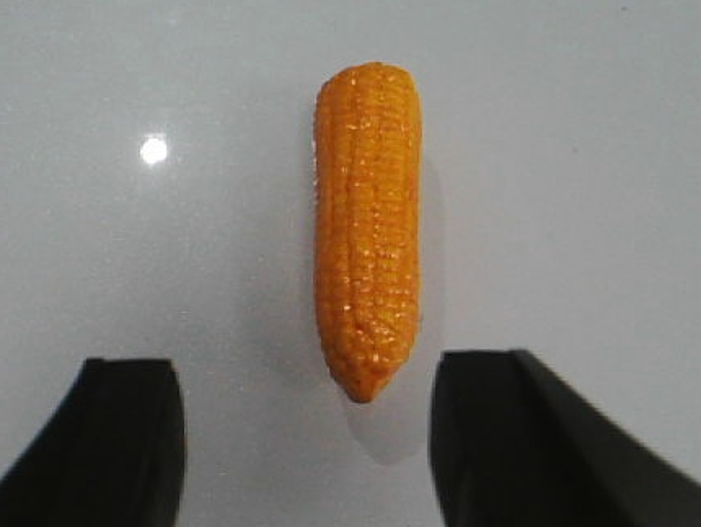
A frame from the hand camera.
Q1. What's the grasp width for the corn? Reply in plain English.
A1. About 3.7 cm.

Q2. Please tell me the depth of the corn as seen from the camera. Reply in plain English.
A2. Maybe 31.4 cm.

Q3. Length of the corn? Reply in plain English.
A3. I'd guess 13.2 cm.

